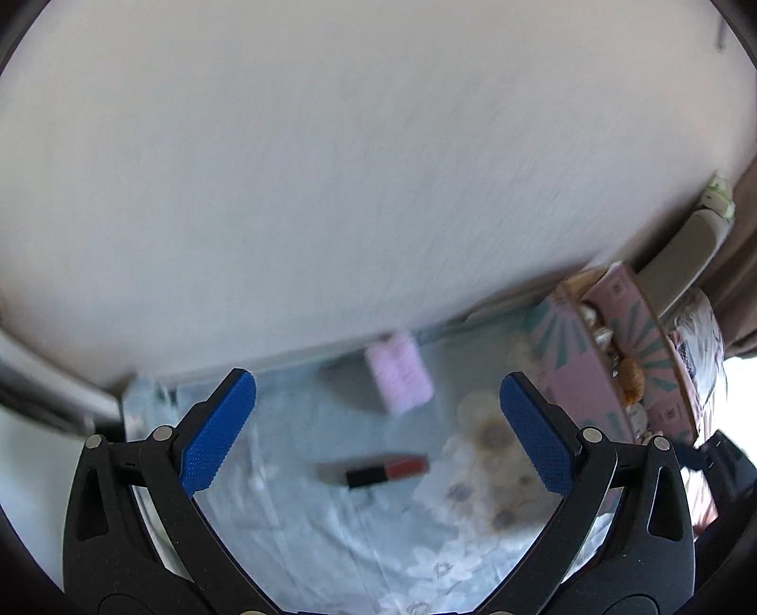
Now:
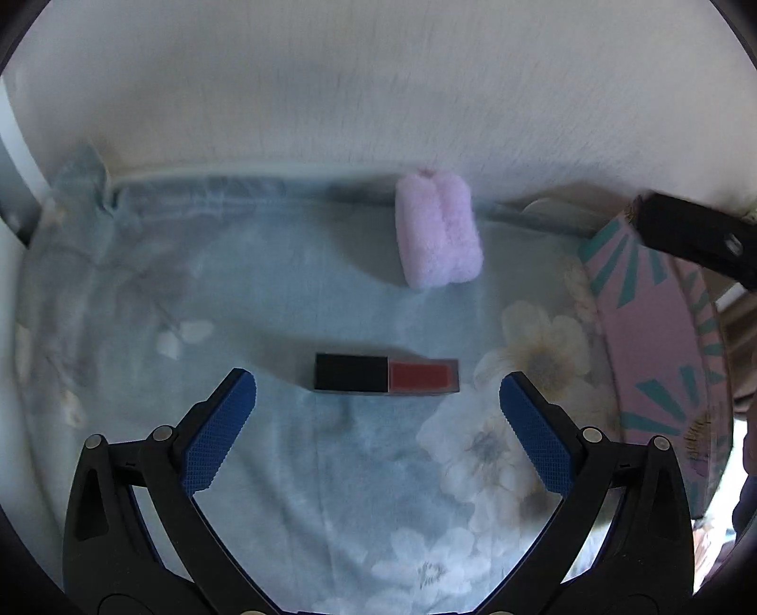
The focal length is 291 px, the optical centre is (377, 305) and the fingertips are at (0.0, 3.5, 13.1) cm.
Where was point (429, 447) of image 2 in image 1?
[421, 501]
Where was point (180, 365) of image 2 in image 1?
[268, 493]
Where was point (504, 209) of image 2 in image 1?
[449, 326]
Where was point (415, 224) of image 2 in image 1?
[382, 382]
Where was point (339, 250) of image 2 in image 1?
[339, 399]
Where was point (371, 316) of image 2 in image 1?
[370, 438]
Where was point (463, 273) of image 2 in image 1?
[421, 401]
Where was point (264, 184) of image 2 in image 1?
[277, 373]
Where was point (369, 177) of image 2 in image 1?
[345, 353]
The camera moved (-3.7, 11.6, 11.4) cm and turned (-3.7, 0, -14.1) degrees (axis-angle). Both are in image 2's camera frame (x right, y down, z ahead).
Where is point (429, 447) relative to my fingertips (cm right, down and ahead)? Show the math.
Same point in image 1: (421, 501)
Lens distortion: too large to triangulate
Depth by eye: about 17.1 cm
Right of the camera: about 3.4 cm
Down from the camera: about 9.2 cm
From the fingertips = (right, down, depth) - fingertips = (3.4, 9.2, 17.1) - (0.0, 3.5, 13.1) = (3.4, 5.7, 4.0) cm
Between the fingers? no
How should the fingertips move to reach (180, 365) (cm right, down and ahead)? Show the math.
Same point in image 1: (268, 493)
Lens distortion: too large to triangulate
Depth by eye: about 15.5 cm
Right of the camera: about -12.8 cm
Down from the camera: about 3.9 cm
From the fingertips = (right, down, depth) - fingertips = (-12.8, 3.9, 15.5) - (0.0, 3.5, 13.1) = (-12.8, 0.4, 2.4) cm
Between the fingers? no
